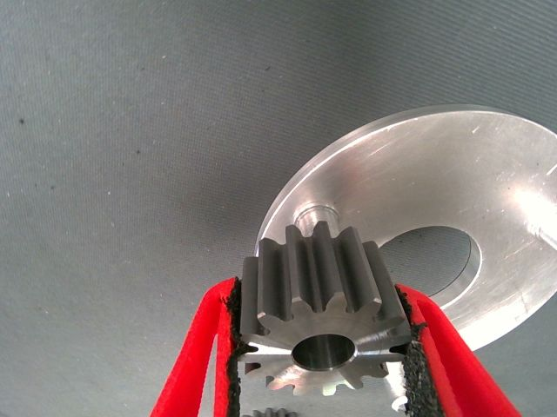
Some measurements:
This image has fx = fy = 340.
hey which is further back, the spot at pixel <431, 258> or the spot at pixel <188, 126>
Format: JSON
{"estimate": "spot at pixel <431, 258>"}
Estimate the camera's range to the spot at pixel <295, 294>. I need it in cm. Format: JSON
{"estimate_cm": 7.2}
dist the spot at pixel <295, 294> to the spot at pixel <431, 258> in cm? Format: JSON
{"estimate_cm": 9.3}
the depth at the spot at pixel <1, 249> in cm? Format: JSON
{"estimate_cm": 12.6}
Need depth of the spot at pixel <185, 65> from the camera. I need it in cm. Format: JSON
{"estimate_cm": 9.6}
